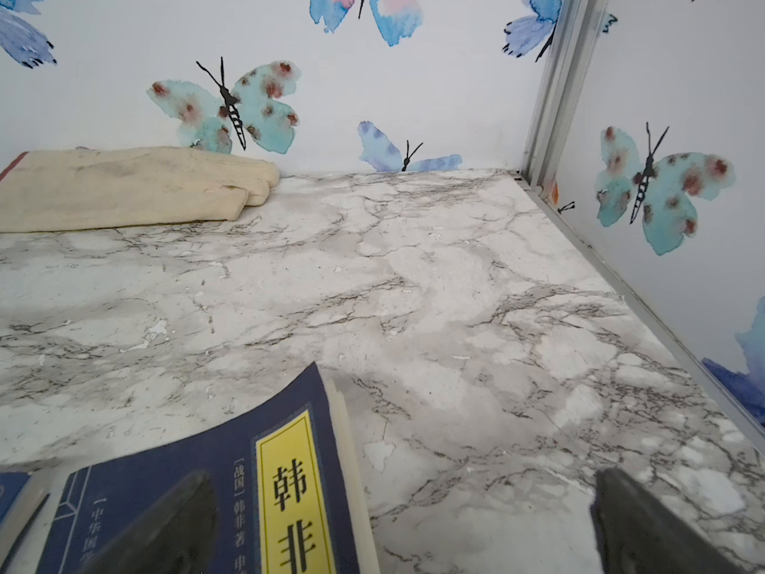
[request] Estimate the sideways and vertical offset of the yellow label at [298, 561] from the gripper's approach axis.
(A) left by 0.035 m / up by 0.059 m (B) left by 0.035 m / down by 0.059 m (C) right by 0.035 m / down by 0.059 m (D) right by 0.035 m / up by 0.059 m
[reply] (B) left by 0.035 m / down by 0.059 m
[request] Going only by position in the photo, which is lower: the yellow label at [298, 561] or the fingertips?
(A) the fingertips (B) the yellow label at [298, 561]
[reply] (B) the yellow label at [298, 561]
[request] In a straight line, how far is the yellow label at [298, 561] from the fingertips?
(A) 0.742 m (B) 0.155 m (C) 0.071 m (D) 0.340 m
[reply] (C) 0.071 m
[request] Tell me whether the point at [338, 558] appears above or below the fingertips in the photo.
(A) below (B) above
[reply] (A) below
